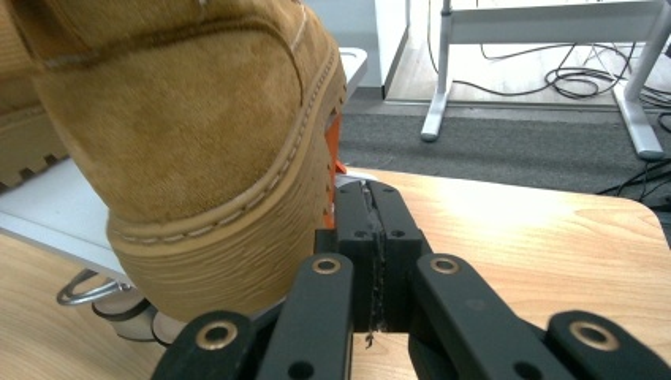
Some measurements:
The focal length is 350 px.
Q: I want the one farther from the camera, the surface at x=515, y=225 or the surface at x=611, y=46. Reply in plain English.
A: Out of the surface at x=515, y=225 and the surface at x=611, y=46, the one further from the camera is the surface at x=611, y=46.
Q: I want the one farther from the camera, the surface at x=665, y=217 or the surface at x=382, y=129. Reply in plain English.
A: Out of the surface at x=665, y=217 and the surface at x=382, y=129, the one further from the camera is the surface at x=382, y=129.
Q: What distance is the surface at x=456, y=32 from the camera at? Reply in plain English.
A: The photo places the surface at x=456, y=32 at a depth of 1.47 metres.
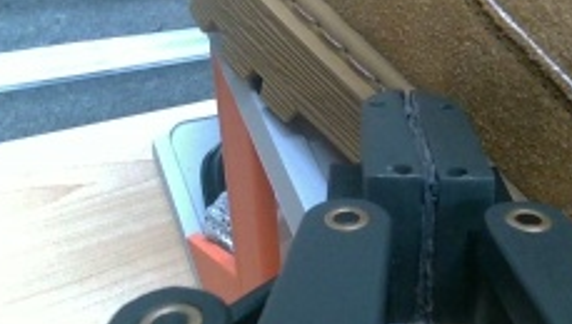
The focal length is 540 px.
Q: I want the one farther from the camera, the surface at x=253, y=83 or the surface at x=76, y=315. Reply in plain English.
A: Out of the surface at x=253, y=83 and the surface at x=76, y=315, the one further from the camera is the surface at x=76, y=315.
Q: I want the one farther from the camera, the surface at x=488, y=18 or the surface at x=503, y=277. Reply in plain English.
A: Out of the surface at x=488, y=18 and the surface at x=503, y=277, the one further from the camera is the surface at x=488, y=18.
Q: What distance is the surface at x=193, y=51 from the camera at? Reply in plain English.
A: The photo places the surface at x=193, y=51 at a depth of 1.23 metres.
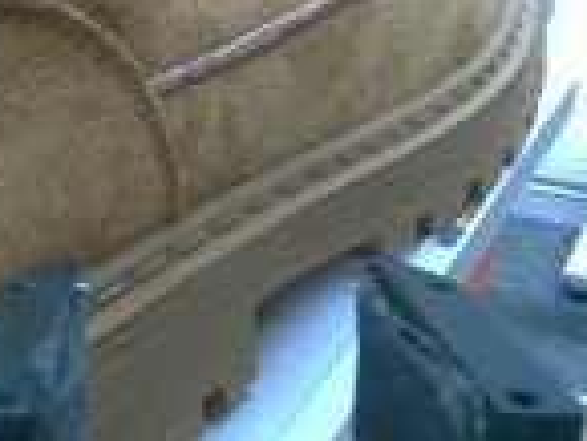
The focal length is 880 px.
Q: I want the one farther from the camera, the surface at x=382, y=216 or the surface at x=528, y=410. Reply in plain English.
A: Out of the surface at x=382, y=216 and the surface at x=528, y=410, the one further from the camera is the surface at x=382, y=216.
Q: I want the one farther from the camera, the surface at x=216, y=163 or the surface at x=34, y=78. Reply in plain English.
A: Out of the surface at x=216, y=163 and the surface at x=34, y=78, the one further from the camera is the surface at x=216, y=163.
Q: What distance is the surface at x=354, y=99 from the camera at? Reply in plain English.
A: The photo places the surface at x=354, y=99 at a depth of 0.19 metres.
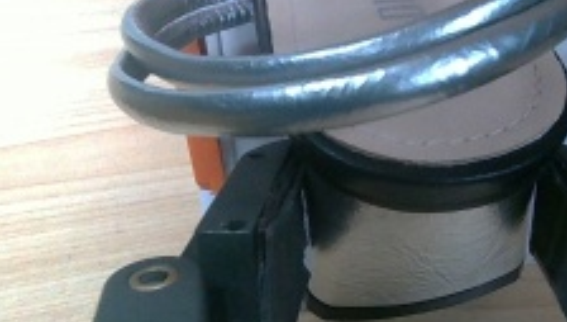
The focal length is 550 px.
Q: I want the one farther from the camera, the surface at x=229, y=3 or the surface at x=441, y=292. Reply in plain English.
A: Out of the surface at x=229, y=3 and the surface at x=441, y=292, the one further from the camera is the surface at x=229, y=3.
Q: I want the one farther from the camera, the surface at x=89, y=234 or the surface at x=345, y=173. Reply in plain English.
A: Out of the surface at x=89, y=234 and the surface at x=345, y=173, the one further from the camera is the surface at x=89, y=234.
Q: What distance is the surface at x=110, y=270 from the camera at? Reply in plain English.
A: The photo places the surface at x=110, y=270 at a depth of 0.14 metres.
